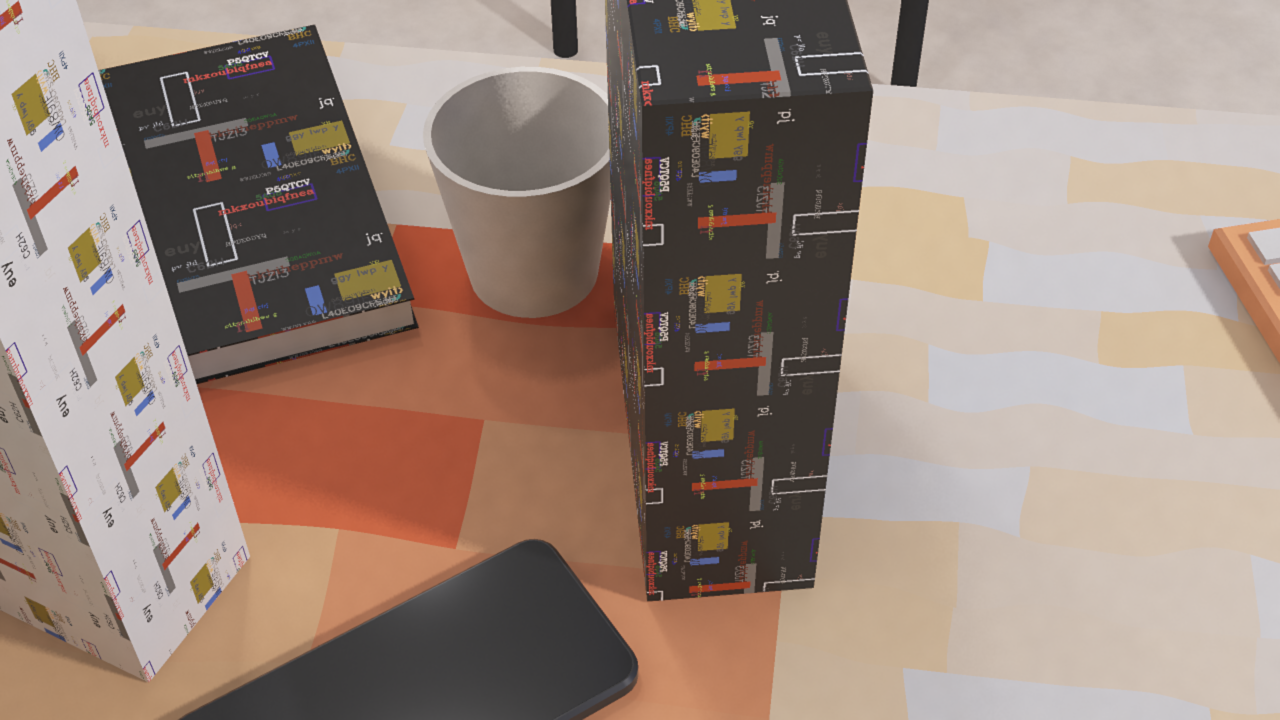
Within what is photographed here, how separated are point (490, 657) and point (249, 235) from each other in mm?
222

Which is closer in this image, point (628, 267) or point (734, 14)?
point (734, 14)

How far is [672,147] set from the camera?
42.8 centimetres

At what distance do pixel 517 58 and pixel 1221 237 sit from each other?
12.76 inches

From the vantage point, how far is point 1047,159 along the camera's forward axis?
733 mm

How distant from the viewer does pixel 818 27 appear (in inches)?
17.17

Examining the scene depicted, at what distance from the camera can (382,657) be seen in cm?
55.7

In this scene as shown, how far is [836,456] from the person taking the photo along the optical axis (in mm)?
624

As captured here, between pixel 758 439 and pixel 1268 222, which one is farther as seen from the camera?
pixel 1268 222

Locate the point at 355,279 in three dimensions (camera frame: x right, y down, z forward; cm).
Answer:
(-11.2, -3.2, 66.3)

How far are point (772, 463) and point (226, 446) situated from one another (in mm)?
221

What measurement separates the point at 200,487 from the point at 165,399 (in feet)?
0.152

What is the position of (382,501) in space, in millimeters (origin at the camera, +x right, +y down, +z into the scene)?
(-94, 52, 611)

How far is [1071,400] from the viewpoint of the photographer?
0.641 m

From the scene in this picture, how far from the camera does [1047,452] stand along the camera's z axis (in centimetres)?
62.4

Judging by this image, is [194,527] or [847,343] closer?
[194,527]

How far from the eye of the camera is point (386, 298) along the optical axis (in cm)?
65.6
